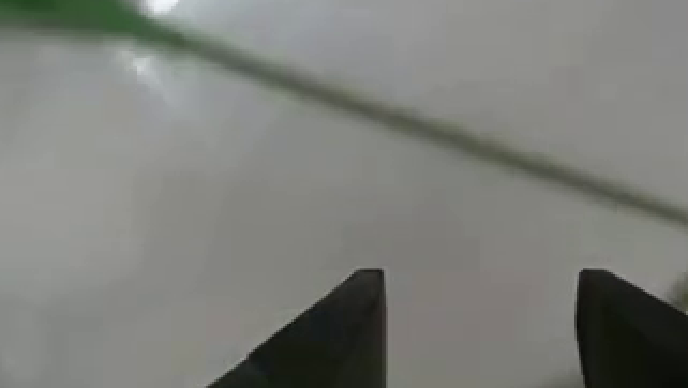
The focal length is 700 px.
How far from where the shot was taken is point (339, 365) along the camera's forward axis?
0.243 ft

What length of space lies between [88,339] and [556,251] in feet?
0.450

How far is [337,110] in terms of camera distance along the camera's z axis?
0.655 feet

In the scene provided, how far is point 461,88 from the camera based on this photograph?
0.663 ft

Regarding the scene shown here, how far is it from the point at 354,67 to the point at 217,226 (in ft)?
0.194

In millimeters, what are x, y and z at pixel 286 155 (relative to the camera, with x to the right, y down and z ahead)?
(-16, -11, 199)

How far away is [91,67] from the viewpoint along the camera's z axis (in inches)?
7.60

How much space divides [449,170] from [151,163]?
84 mm

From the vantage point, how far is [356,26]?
198 millimetres

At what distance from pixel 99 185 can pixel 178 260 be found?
0.029 meters

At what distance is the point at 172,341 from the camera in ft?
0.660

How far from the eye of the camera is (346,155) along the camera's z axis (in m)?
0.201

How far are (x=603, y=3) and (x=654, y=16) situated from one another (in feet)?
0.058

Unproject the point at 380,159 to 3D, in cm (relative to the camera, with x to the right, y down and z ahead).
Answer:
(1.1, -1.0, 20.2)

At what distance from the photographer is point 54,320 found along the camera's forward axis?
19.8 centimetres

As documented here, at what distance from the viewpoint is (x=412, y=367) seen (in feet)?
0.682

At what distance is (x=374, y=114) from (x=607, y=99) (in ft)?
0.238

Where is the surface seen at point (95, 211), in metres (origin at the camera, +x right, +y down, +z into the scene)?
(-0.067, 0.005, 0.196)
